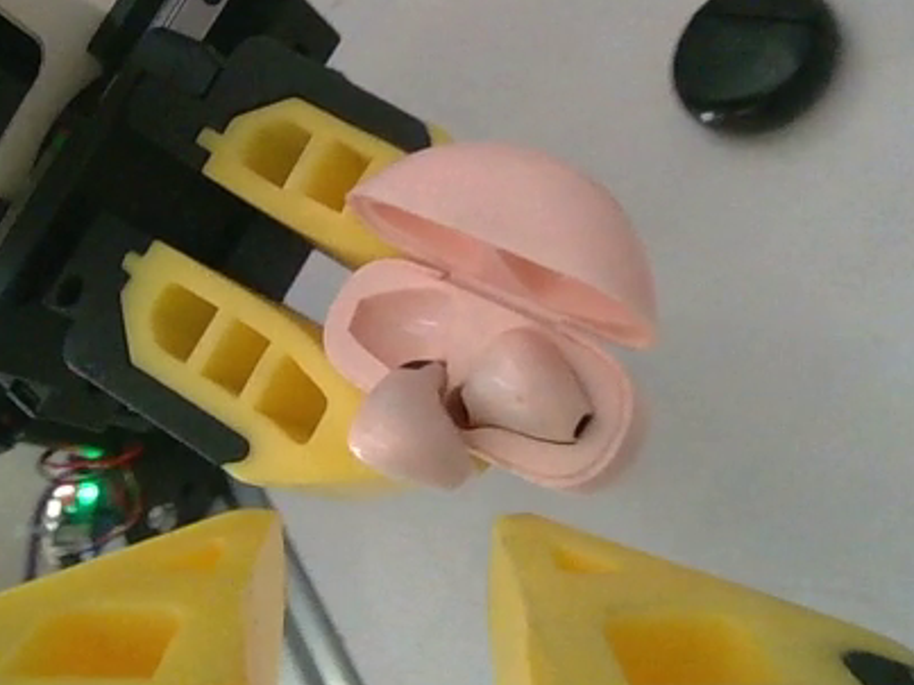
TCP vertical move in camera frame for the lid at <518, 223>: up
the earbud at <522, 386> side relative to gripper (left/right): right
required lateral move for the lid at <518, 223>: right
